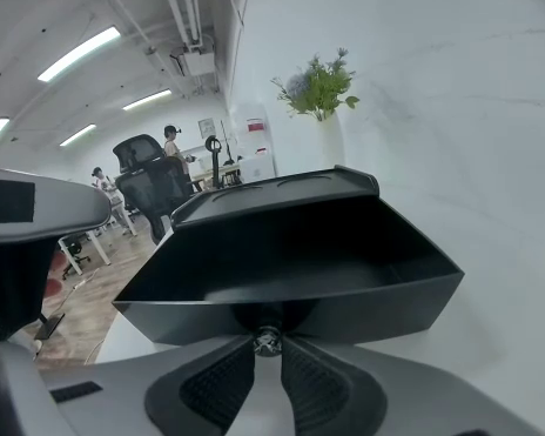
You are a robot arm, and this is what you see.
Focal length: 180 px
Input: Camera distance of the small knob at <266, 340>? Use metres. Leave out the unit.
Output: 0.093
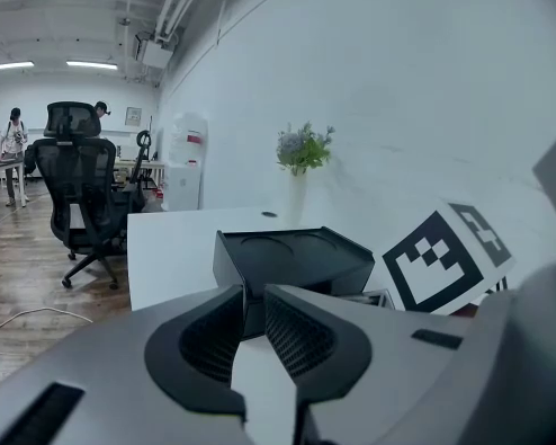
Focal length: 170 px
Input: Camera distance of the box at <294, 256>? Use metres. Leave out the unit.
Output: 0.254
